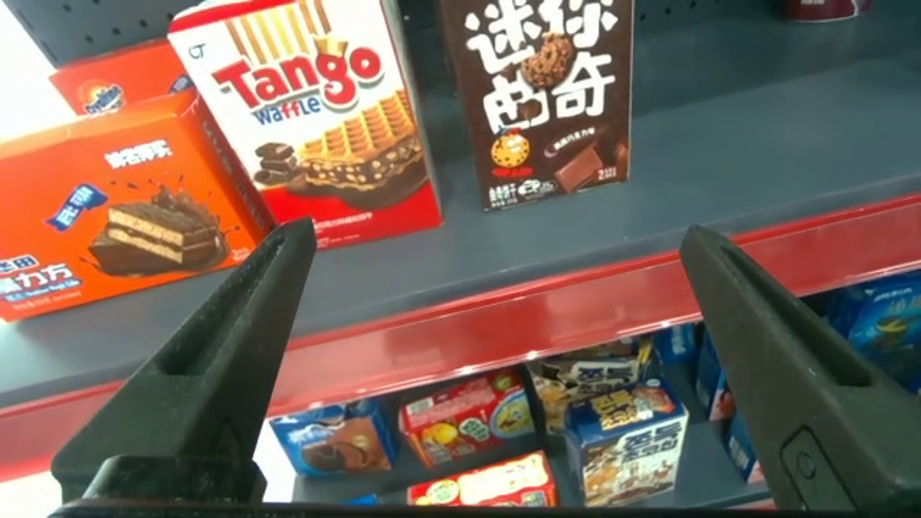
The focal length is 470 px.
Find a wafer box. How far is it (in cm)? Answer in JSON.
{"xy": [295, 64], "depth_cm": 21.0}
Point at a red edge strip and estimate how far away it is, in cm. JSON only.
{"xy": [536, 318], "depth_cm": 23.9}
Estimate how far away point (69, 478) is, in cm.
6.2
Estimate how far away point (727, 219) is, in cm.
23.9
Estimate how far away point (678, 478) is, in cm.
50.6
